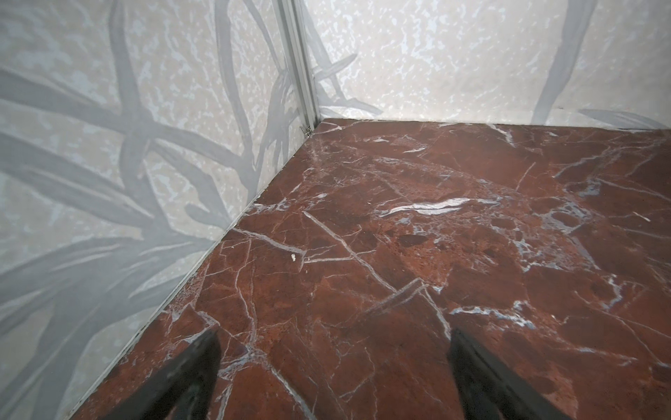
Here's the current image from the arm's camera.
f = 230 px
(1) Is point 207,103 at less than 60 cm from the camera? Return a boolean.
Solution: True
(2) Could you tell me how far apart point 255,348 and point 207,103 really are?
Solution: 28 cm.
(3) If I drew a straight line from point 413,171 to point 326,174, how long would it be?
Solution: 12 cm.
(4) Between point 239,68 and point 232,289, what's the distance?
Solution: 29 cm.
(5) how much behind point 255,348 is point 413,171
Solution: 12 cm.
(6) I'd like the distance from the camera to point 232,289.
Solution: 23 cm.
